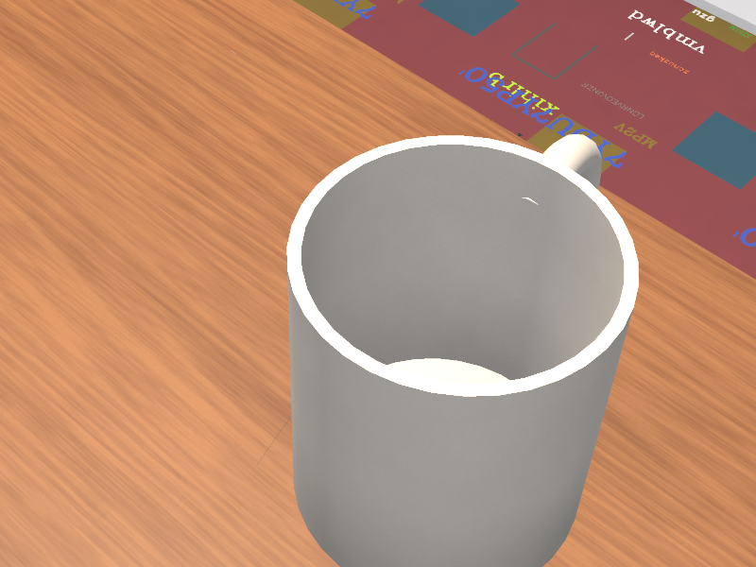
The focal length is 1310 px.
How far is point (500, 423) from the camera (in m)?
0.258
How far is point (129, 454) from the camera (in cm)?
33.7
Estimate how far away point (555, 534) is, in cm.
31.0
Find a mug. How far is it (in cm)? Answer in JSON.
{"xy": [459, 308], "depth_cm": 33.9}
